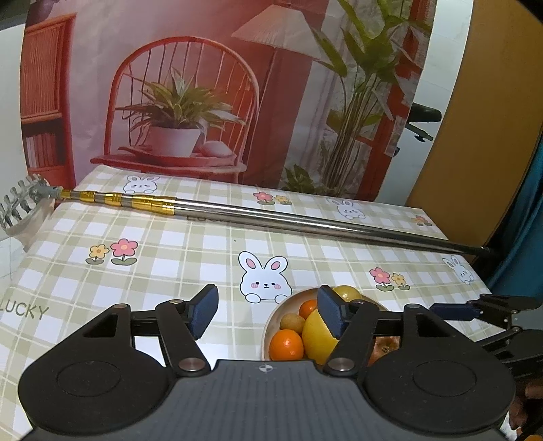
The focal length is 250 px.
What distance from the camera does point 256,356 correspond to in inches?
9.26

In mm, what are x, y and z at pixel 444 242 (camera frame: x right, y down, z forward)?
(408, 31, 480)

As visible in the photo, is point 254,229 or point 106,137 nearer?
point 254,229

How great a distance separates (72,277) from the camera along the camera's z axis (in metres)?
0.241

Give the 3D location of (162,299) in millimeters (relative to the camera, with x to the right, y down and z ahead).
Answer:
(-119, 80, 263)

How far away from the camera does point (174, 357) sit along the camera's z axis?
6.2 cm

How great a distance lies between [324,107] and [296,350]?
611mm

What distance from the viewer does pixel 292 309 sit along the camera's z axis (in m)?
0.274

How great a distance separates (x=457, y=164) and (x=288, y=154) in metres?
0.490

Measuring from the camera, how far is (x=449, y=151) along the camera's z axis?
549 mm

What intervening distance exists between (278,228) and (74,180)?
0.609 meters

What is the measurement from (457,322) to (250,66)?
684mm

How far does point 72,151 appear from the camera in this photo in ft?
1.698

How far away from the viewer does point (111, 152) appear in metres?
0.563

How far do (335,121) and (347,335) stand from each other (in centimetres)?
68.6

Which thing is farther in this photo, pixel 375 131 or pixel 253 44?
pixel 375 131

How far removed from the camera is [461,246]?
0.490 meters

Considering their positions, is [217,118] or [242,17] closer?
[242,17]

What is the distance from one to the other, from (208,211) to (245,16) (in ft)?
1.534

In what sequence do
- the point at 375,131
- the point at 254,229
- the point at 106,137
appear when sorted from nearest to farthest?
the point at 254,229 → the point at 106,137 → the point at 375,131

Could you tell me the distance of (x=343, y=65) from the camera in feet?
1.802

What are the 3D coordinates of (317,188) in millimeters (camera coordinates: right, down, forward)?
(156, -125, 771)

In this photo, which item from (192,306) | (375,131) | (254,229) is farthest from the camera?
(375,131)
